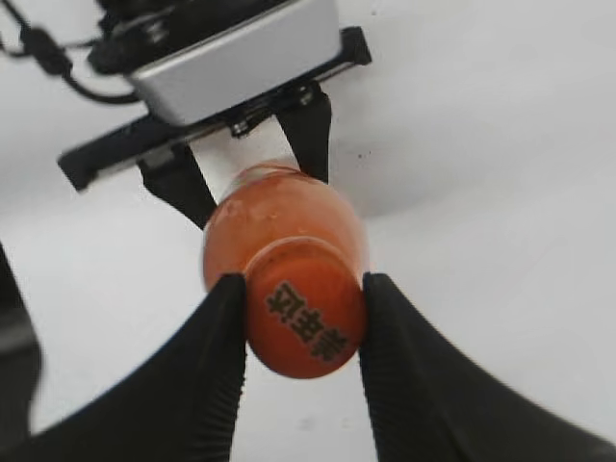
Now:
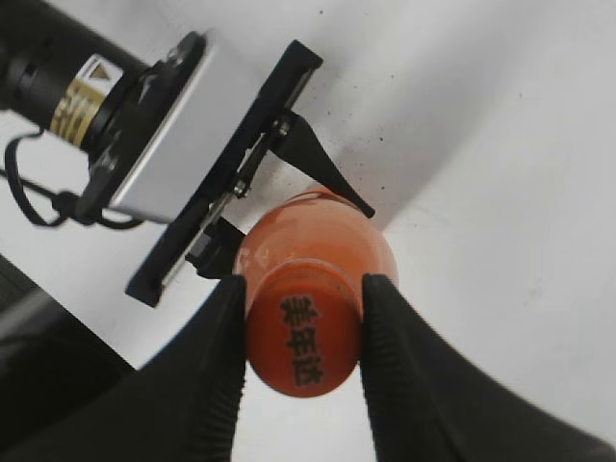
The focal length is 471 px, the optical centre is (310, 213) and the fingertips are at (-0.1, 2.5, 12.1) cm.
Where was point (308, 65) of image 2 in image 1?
[357, 57]
